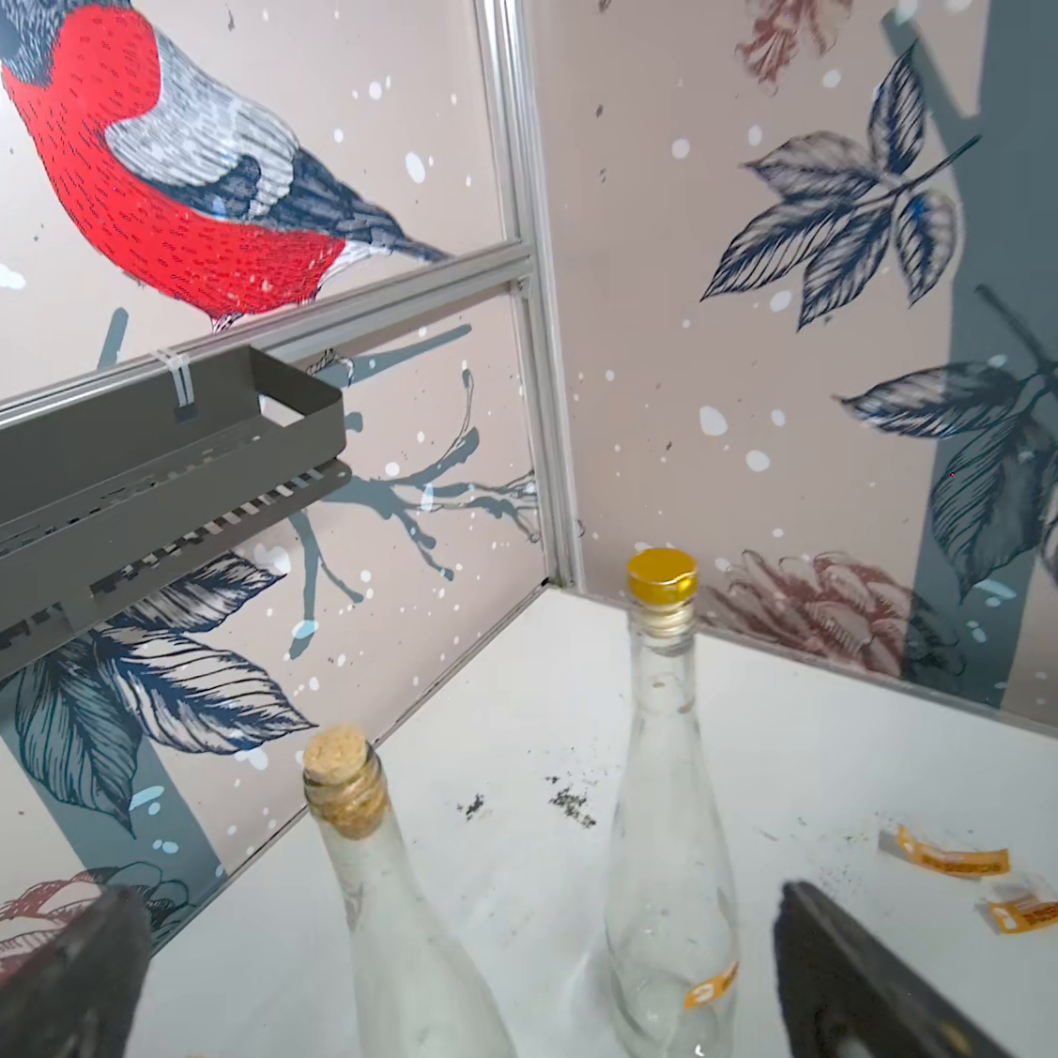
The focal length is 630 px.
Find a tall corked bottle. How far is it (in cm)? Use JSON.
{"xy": [668, 921], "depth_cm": 32.9}
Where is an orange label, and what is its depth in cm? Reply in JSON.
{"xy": [969, 866], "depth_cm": 47.3}
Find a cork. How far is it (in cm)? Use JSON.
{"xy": [337, 748], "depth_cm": 22.4}
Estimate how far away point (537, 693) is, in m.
0.724
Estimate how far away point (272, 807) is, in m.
0.648
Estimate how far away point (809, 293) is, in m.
0.568
